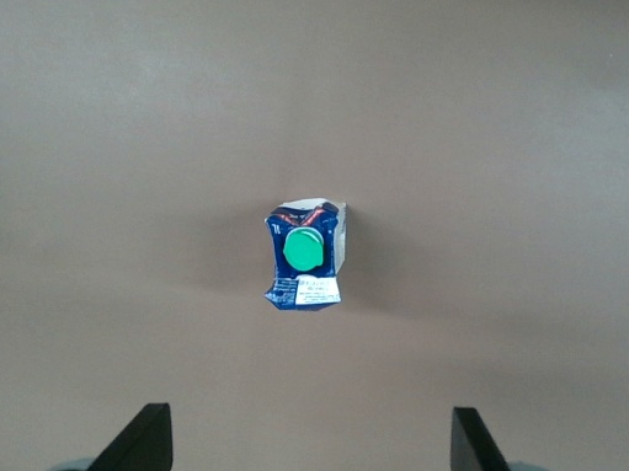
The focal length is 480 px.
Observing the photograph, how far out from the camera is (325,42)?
543 mm

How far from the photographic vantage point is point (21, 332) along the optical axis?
24.19 inches

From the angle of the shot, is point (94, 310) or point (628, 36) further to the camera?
point (94, 310)

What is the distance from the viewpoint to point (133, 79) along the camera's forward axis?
1.848 ft

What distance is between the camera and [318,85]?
1.802ft

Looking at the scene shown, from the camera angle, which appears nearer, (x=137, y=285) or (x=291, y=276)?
(x=291, y=276)

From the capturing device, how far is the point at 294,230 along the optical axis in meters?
0.38

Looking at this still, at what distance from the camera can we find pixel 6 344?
618 millimetres

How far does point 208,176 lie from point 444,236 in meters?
0.29

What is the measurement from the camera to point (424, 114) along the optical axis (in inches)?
21.46

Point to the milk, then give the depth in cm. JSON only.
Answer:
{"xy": [307, 256], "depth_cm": 37.4}

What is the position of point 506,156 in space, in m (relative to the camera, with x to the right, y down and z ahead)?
(0.225, -0.092, 0.544)

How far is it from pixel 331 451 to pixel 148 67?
521 millimetres

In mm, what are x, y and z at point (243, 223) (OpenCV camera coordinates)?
(-84, -14, 577)

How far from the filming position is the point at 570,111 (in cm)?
53.2

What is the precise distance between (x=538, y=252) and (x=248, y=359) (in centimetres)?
38.0

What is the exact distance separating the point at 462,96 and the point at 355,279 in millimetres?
248

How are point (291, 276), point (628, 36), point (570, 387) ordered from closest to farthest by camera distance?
point (291, 276)
point (628, 36)
point (570, 387)
